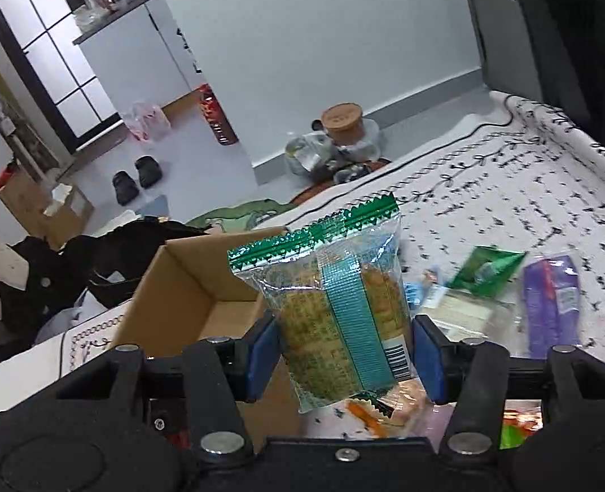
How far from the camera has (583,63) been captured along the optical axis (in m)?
0.286

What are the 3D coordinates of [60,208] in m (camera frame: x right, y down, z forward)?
(-1.131, -0.152, 1.719)

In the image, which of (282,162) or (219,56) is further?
(282,162)

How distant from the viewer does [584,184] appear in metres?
0.325

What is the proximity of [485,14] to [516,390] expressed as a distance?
1.404 m

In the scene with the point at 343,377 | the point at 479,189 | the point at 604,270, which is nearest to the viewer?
the point at 343,377

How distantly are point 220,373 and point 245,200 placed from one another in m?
1.378

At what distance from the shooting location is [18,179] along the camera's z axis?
1.642 m

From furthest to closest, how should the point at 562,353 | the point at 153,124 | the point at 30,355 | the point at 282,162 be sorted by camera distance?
the point at 153,124, the point at 282,162, the point at 30,355, the point at 562,353

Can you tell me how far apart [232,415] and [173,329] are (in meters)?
0.356

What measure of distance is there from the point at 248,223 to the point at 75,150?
2344 mm

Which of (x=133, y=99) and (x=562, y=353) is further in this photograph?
(x=133, y=99)

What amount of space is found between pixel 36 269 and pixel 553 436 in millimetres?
1565

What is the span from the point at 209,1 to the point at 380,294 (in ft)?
4.100

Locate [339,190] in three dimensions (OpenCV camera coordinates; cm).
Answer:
(4.3, -6.6, 49.4)

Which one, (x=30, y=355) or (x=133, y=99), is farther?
(x=133, y=99)

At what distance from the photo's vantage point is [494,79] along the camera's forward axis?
4.245 ft

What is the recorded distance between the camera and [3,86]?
239.5 cm

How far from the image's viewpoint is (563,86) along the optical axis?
0.317 meters

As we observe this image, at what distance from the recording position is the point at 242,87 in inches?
50.57

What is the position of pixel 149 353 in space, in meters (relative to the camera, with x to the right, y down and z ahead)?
(-0.144, 0.100, 0.367)

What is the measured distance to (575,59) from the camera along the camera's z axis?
286mm

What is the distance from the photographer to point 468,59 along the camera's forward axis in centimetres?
131.1
